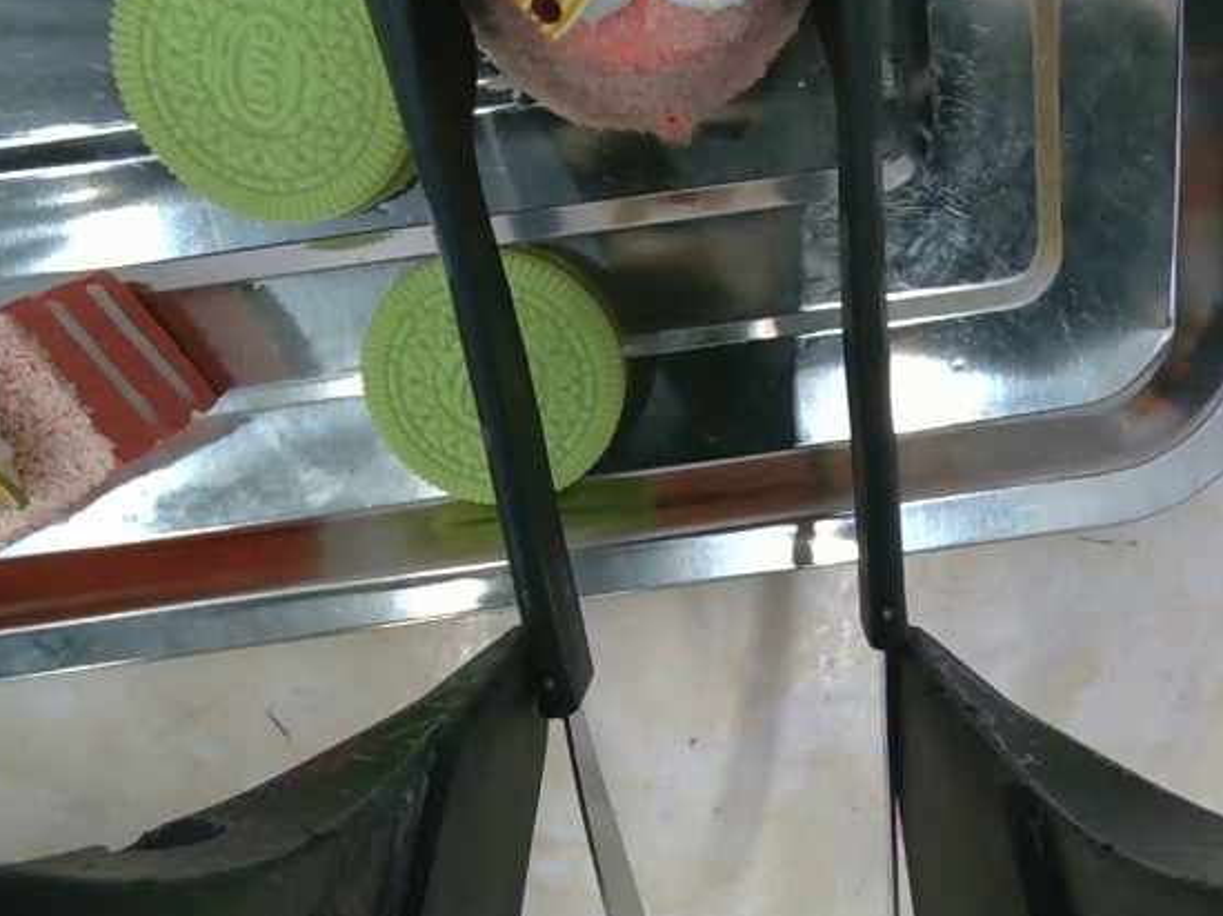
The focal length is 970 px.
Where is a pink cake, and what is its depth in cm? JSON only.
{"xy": [643, 70], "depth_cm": 13.0}
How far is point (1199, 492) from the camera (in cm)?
19.0
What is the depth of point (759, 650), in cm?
19.4
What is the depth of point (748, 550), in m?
0.174
